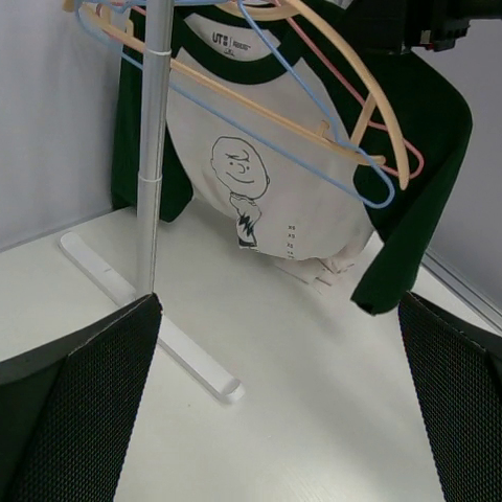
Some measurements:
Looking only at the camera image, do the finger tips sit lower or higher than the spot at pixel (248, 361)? The finger tips are higher in the camera image.
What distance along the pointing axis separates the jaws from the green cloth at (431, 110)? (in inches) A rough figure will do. That'd be 10 inches.
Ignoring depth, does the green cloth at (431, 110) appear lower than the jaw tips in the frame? No.
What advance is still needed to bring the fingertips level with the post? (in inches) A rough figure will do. Around 10 inches to go.
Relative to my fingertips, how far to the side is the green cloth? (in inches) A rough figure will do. Looks like 6 inches to the right.
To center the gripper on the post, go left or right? It's left for the post.
